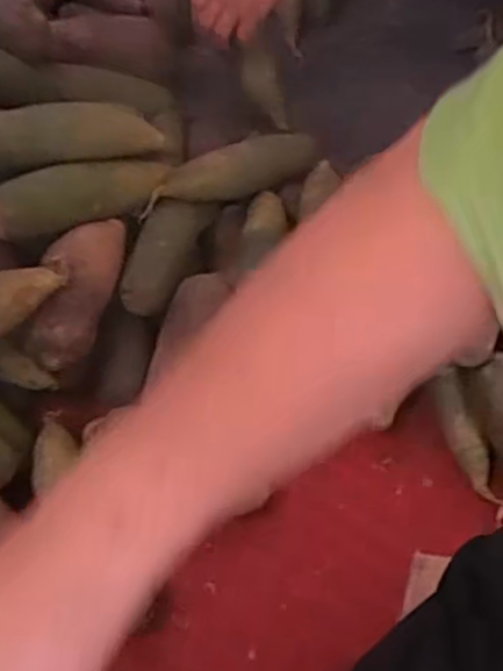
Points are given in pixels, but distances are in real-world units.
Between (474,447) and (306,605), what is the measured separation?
0.709 ft

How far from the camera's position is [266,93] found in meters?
1.028

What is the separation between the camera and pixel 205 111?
3.327 feet

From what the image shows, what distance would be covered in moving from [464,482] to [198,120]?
57.3 cm

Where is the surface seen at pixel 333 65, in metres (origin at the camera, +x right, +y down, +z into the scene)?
(0.120, -0.386, 1.134)

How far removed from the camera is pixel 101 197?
2.388ft

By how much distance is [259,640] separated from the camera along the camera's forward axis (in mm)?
641

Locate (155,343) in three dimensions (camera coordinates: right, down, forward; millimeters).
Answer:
(-93, 9, 760)

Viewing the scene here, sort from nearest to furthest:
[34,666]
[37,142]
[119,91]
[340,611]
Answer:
1. [34,666]
2. [340,611]
3. [37,142]
4. [119,91]

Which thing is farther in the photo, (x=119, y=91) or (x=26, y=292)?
(x=119, y=91)

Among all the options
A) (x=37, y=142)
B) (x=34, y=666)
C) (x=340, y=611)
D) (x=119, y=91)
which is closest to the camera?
(x=34, y=666)

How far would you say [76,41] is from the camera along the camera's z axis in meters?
0.939

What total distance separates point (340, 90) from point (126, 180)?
0.463 meters

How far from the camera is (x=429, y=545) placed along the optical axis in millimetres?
689

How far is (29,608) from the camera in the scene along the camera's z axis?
0.708ft

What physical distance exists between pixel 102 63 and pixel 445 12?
0.603m

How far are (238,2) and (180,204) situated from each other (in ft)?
0.951

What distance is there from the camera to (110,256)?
73.6 centimetres

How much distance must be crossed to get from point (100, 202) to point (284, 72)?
413 mm

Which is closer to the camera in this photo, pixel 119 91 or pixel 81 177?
pixel 81 177

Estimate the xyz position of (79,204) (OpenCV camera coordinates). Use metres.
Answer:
(-0.153, -0.117, 0.717)

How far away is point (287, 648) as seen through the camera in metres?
0.643

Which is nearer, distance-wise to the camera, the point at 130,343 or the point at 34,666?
the point at 34,666
